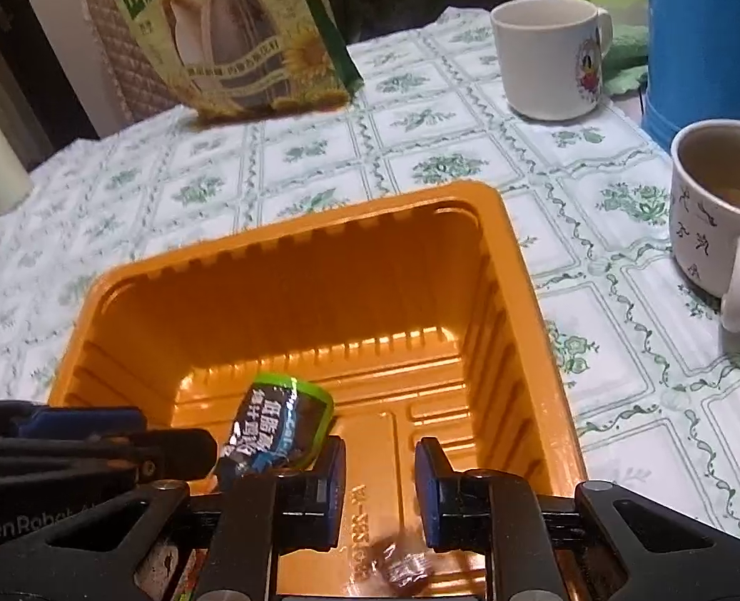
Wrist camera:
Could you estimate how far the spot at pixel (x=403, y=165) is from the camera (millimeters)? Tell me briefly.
The camera sees the spot at pixel (x=403, y=165) at a depth of 385mm.
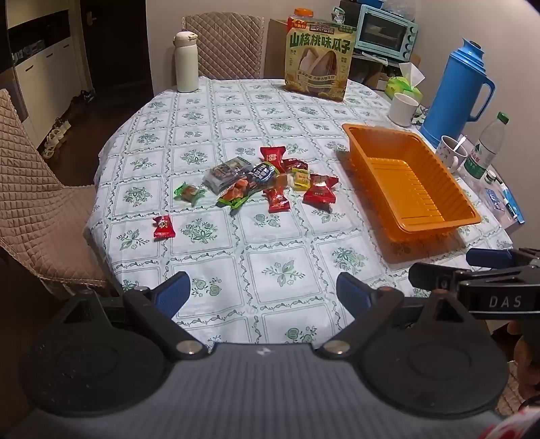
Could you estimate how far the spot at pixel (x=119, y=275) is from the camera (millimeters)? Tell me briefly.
The camera sees the spot at pixel (x=119, y=275) at a depth of 294mm.
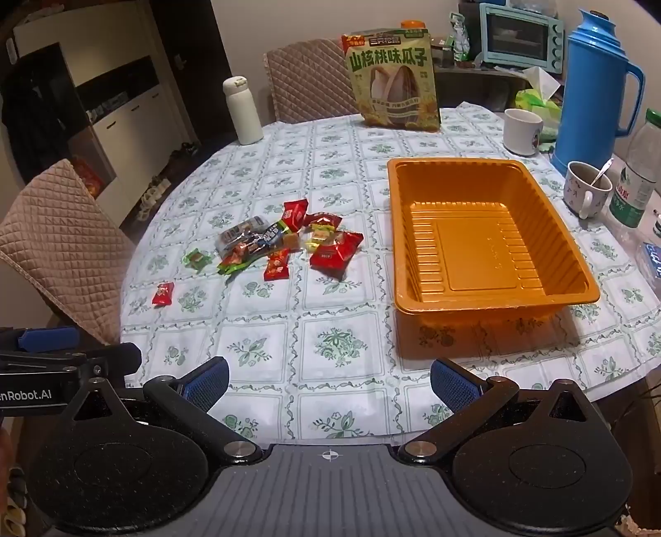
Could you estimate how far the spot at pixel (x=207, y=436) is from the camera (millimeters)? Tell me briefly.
The camera sees the spot at pixel (x=207, y=436) at a depth of 60mm.
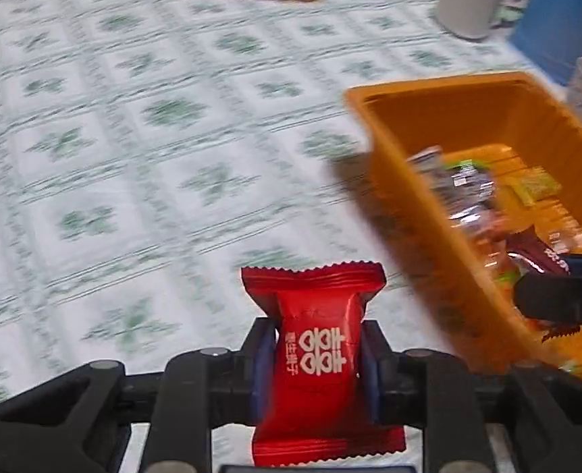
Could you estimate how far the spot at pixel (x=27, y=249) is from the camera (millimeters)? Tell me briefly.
The camera sees the spot at pixel (x=27, y=249) at a depth of 305mm.
